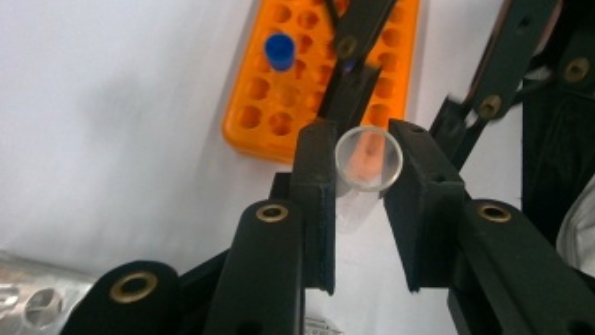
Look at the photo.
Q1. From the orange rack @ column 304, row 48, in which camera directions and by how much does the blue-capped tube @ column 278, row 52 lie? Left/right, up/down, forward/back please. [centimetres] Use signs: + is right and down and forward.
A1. -0.8, +2.3, -10.2

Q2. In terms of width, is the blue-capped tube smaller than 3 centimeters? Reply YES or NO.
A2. YES

